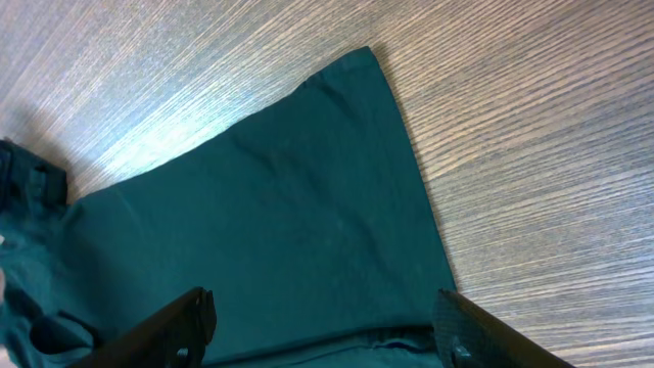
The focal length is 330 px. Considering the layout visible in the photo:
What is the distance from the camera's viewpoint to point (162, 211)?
0.993ft

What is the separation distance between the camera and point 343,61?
212 millimetres

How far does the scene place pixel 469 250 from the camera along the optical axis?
0.658 ft

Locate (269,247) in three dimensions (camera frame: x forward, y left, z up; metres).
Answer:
(0.259, 0.043, -0.051)

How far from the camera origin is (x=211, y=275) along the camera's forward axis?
11.44 inches

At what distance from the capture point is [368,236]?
225 millimetres

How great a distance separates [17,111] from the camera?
14.96 inches

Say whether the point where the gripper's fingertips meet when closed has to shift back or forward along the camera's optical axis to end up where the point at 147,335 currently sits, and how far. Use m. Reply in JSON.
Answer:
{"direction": "back", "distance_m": 0.031}

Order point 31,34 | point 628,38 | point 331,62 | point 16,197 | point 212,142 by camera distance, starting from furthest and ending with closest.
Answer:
point 16,197 → point 31,34 → point 212,142 → point 331,62 → point 628,38

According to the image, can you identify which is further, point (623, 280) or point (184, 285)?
point (184, 285)

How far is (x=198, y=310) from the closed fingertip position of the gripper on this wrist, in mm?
34

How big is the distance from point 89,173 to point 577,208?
0.42 m

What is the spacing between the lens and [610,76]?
16.0 centimetres

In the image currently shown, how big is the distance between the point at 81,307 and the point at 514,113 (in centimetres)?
45.5

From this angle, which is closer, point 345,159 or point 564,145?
point 564,145

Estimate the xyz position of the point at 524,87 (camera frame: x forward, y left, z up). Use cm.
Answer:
(17.5, -10.7, 5.1)

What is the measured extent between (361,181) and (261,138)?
8.2 centimetres

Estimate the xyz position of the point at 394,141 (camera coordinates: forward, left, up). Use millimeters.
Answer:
(208, -45, 26)

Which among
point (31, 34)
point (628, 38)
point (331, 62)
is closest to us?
point (628, 38)

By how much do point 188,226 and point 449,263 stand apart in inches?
8.48

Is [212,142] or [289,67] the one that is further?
[212,142]

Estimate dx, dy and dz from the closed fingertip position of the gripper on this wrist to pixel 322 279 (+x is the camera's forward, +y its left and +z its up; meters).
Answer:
(0.149, 0.001, -0.036)

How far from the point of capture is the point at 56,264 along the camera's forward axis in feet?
1.21

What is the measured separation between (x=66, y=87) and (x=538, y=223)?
0.43 m

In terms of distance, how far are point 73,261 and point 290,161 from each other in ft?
0.99

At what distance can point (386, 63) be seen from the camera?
0.20 metres

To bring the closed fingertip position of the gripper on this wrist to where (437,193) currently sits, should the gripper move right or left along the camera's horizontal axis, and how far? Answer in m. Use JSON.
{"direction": "right", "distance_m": 0.070}
